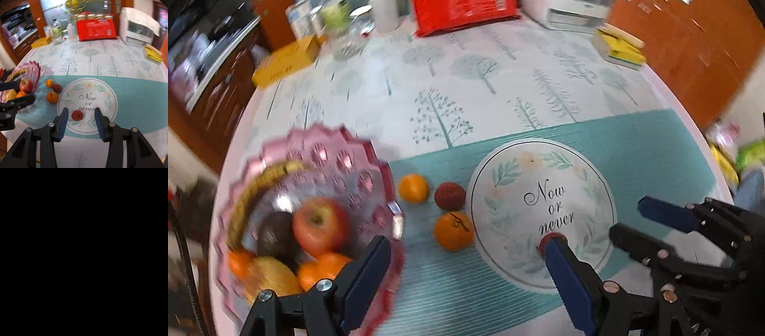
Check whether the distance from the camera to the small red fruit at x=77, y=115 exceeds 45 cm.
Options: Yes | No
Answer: No
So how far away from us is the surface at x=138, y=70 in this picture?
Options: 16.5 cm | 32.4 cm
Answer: 32.4 cm
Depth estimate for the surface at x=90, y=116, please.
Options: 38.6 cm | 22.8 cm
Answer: 22.8 cm
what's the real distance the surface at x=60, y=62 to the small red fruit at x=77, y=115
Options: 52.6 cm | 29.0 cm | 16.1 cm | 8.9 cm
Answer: 29.0 cm
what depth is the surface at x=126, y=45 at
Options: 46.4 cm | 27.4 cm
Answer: 46.4 cm
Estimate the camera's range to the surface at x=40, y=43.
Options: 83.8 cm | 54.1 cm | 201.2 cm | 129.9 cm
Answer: 54.1 cm
